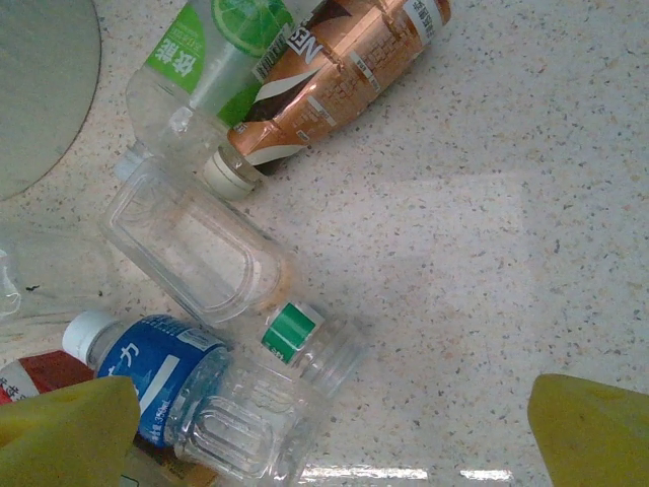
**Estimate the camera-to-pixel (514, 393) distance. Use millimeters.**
227 mm from the camera.

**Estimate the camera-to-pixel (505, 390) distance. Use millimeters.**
228 mm from the camera.

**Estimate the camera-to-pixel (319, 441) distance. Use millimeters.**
246 mm from the camera.

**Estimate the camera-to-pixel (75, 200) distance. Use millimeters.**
292 mm from the camera.

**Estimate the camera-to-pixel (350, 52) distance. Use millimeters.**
201 mm from the camera.

